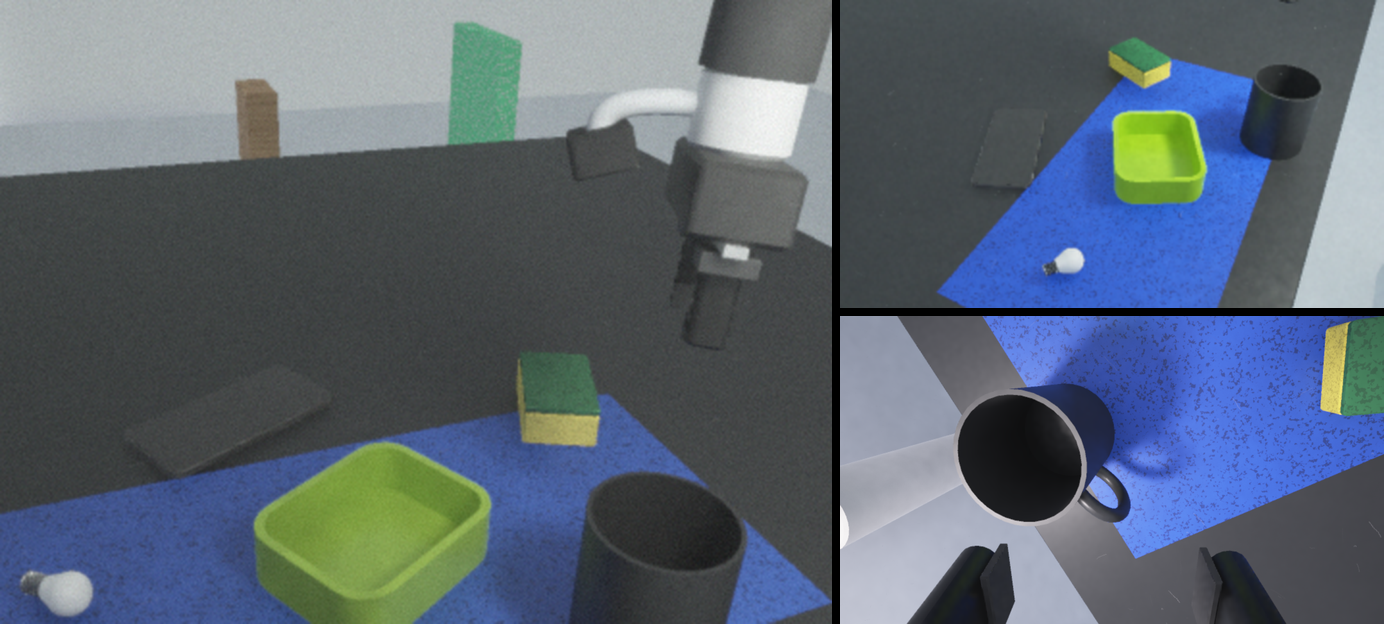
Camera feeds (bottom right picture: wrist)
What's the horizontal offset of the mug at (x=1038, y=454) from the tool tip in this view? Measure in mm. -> 68 mm left
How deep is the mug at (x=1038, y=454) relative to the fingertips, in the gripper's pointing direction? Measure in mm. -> about 190 mm
